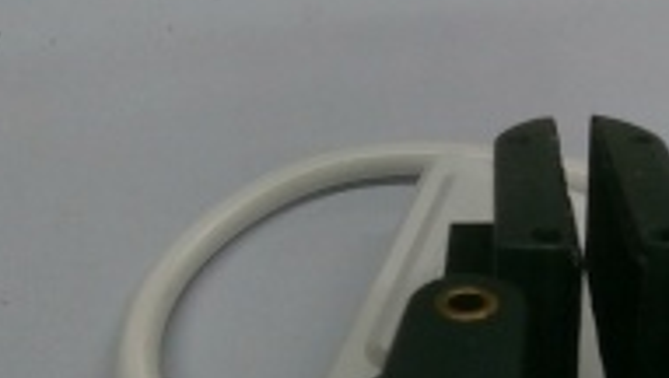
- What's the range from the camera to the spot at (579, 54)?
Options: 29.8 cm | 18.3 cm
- 18.3 cm
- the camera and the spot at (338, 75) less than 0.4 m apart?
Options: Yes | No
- Yes
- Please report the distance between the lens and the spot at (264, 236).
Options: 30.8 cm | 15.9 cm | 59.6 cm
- 15.9 cm
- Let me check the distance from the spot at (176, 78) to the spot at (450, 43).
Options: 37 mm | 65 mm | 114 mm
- 65 mm
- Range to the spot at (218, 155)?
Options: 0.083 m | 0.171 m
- 0.171 m
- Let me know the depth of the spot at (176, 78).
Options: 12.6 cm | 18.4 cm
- 18.4 cm
